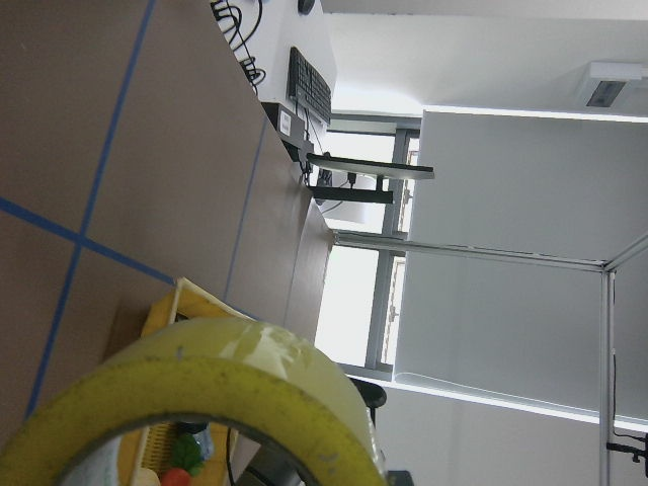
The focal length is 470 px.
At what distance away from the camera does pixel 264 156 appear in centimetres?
99.4

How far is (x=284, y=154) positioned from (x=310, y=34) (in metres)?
0.634

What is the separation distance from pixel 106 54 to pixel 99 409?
525mm

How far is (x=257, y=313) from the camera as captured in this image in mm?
1060

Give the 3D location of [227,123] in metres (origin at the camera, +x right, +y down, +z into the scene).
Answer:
(-0.167, -0.211, 0.813)

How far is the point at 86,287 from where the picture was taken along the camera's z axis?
0.528 metres

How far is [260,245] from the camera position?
103.4cm

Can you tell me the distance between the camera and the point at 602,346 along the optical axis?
1423 millimetres

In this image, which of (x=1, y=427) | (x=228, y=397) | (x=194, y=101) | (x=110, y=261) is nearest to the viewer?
(x=228, y=397)

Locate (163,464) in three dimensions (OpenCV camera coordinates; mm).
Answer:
(-244, 334, 715)

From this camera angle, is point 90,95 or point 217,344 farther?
point 90,95

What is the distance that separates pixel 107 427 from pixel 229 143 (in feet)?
2.557

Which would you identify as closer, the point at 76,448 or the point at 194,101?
the point at 76,448

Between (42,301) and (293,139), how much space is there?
91.0cm

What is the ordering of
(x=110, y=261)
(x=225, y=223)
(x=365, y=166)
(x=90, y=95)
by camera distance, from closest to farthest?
(x=90, y=95)
(x=110, y=261)
(x=225, y=223)
(x=365, y=166)

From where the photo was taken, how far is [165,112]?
2.084ft

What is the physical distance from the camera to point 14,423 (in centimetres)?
45.2

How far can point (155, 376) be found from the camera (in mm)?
93

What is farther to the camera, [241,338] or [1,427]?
[1,427]

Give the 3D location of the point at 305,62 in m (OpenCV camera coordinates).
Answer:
(-0.058, -0.563, 1.449)

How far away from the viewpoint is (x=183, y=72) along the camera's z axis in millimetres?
666

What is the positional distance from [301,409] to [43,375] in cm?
49.2

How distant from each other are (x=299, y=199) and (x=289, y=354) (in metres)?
1.176
